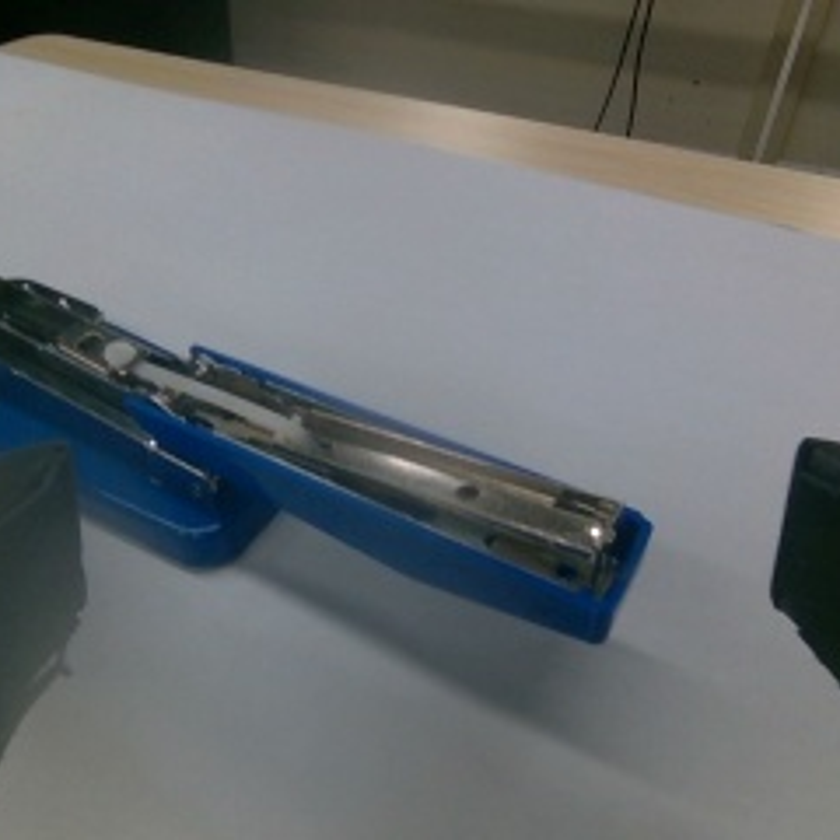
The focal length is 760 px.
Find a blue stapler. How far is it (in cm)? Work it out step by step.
Pixel: (215, 446)
Edge pixels: (204, 564), (279, 375)
Size in the image = sqrt((279 - 204)^2 + (564 - 375)^2) = 203 px
Actual size: about 4.6 cm
Depth = focal length * actual size / size in the image = 760 * 4.6 / 203 = 17.2 cm
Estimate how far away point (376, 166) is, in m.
0.328
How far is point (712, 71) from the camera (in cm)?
123.1
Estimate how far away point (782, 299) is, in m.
0.245
